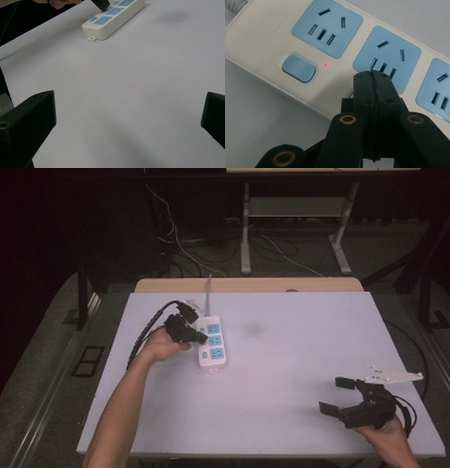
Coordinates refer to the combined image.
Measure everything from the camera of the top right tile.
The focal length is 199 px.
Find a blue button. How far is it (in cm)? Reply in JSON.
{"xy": [298, 69], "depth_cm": 11.4}
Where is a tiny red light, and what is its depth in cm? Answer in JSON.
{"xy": [326, 64], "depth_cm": 11.7}
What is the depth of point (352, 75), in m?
0.117
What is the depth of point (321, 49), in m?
0.119
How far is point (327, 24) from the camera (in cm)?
12.4
